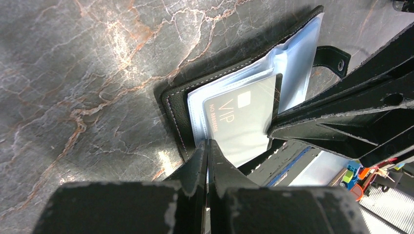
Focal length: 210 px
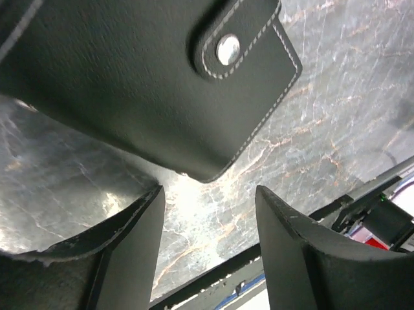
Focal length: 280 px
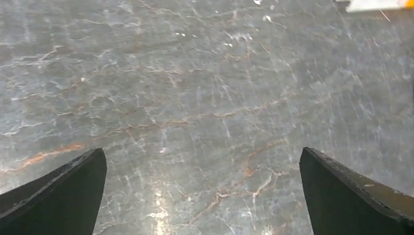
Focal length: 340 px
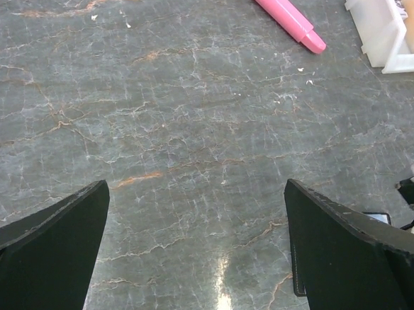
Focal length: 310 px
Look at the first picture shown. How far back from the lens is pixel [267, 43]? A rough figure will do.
~0.16 m
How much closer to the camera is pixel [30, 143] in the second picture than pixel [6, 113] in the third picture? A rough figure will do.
0.20 m
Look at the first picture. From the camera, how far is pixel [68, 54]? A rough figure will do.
~0.08 m
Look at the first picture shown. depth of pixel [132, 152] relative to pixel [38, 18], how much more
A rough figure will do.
~0.05 m
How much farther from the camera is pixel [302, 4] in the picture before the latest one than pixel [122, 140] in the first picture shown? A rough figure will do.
0.35 m
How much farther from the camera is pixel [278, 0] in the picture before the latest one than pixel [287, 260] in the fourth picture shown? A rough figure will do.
0.06 m
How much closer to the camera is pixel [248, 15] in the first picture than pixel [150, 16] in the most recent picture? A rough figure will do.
0.31 m
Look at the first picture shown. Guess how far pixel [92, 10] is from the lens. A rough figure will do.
~0.08 m
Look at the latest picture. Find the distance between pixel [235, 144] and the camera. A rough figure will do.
~0.41 m
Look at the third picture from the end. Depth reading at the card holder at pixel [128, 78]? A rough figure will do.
~0.09 m
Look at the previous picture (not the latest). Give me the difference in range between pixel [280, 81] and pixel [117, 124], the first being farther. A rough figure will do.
~0.09 m
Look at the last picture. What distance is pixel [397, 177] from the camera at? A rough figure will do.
~0.47 m
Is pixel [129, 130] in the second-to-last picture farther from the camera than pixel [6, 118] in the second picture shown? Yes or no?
yes
